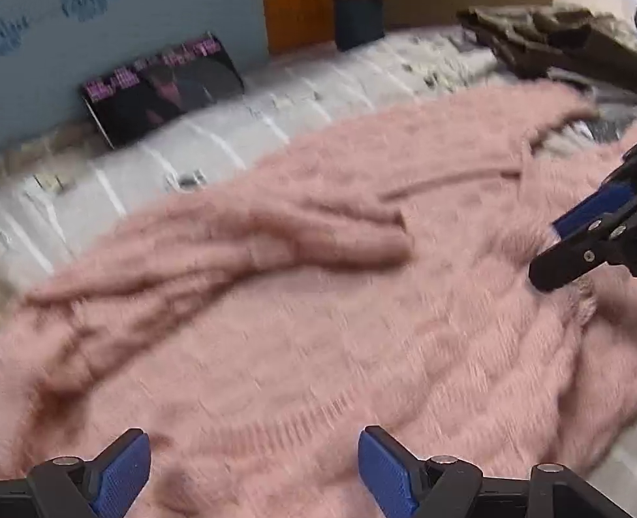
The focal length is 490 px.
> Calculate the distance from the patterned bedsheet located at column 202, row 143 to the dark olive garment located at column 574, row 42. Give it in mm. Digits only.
418
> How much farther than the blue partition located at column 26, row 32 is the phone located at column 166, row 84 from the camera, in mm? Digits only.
108
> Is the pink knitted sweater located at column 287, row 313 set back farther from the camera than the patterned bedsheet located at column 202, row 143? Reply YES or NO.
NO
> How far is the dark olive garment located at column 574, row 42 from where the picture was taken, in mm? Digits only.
453
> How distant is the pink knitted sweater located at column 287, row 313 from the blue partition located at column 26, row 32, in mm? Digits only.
329
